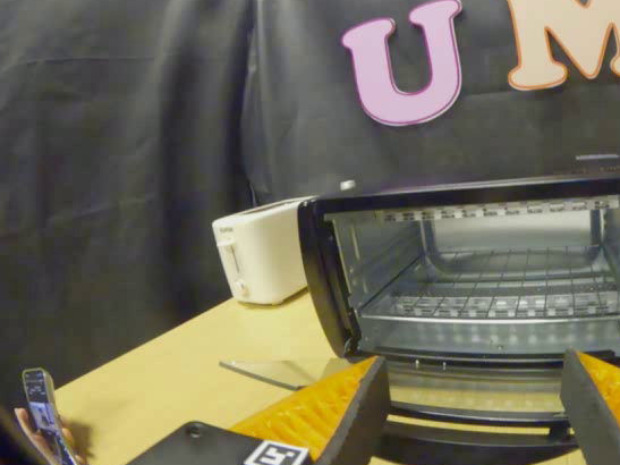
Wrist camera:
Prompt: If I'm looking through this camera, how far away is pixel (380,316), in millimetres? Roughly is fine.
Response: 341 millimetres

Prompt: How far would I have to move to get from pixel (545,355) to pixel (477,94) in a straight line, in millimetres? Roughly is fine.
Response: 600 millimetres

Prompt: Work out how far pixel (498,280) is from the camera's viewpoint. [millimetres] Roughly is fine.
Response: 369 millimetres

Prompt: Measure how much further back pixel (467,136) is relative to pixel (610,72). [millimetres] Roughly is fine.
Response: 227 millimetres

Prompt: closest to cam between pixel (477,94) and pixel (486,352)?
Response: pixel (486,352)

Prompt: Tell me the distance between pixel (467,136) and pixel (486,352). [millimetres] Roughly is fine.
Response: 548 millimetres

Prompt: I'd like the distance from the camera to pixel (545,355). [millimetres] Roughly is fine.
Response: 242 millimetres

